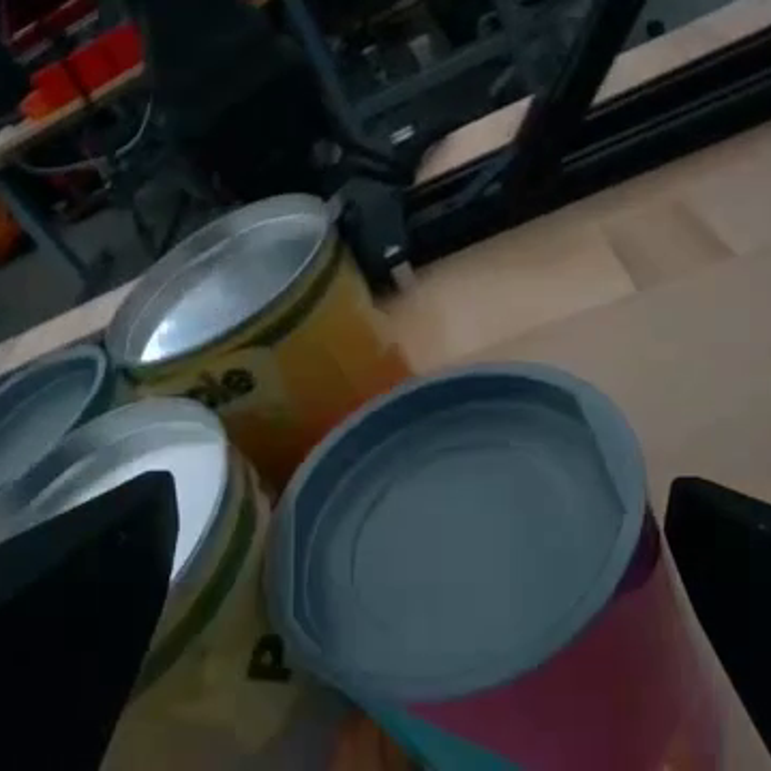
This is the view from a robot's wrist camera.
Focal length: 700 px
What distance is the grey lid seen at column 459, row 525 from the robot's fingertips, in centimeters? I estimate 0.4cm.
